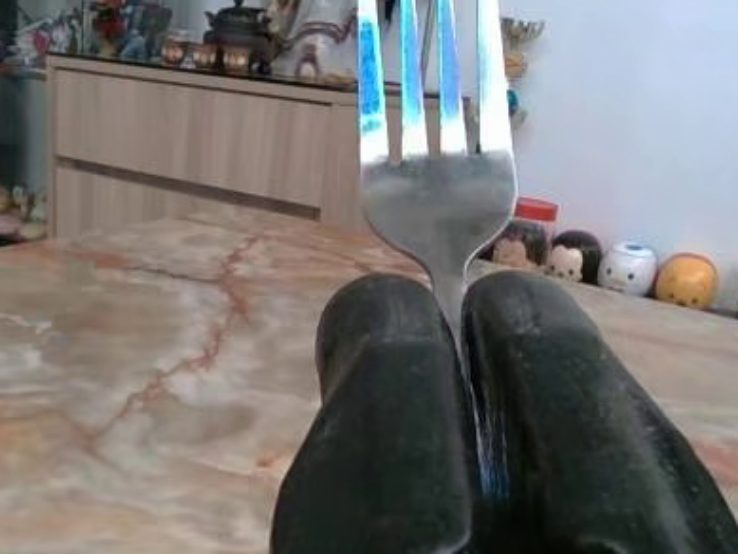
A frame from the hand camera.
Query: So how far away from us is the fork at pixel 442,203 in this picture, in cm? Number only.
Result: 11.5
Query: Depth reading at the spot at pixel 243,190, in cm? Number only.
Result: 119.6
Query: What's the distance from my viewpoint to the spot at pixel 192,317, in cm? Number only.
Result: 60.1
Query: Depth ordering question: the spot at pixel 255,397 in front of the spot at pixel 95,110 relative to the camera?
Result: yes
Query: Is the spot at pixel 543,387 or is the spot at pixel 264,57 the farther one from the camera?
Result: spot at pixel 264,57
